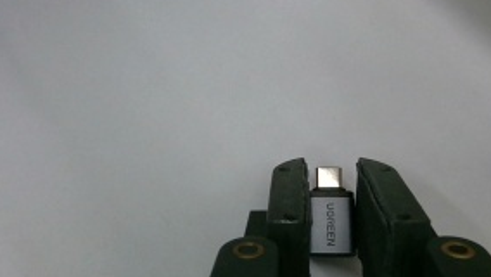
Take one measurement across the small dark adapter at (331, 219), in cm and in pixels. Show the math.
Actual span ≈ 2.2 cm
Opposite edges: (331, 167), (331, 255)
Span in the image = 255 − 167 = 88 px
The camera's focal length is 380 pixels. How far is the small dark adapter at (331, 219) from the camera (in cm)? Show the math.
Depth = focal length × actual span / span in the image = 380 × 2.2 / 88 = 9.5 cm
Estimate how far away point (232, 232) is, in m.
0.112
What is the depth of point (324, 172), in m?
0.097
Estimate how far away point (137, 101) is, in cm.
12.9
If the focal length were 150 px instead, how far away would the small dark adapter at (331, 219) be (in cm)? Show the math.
Depth = focal length × actual span / span in the image = 150 × 2.2 / 88 = 3.8 cm
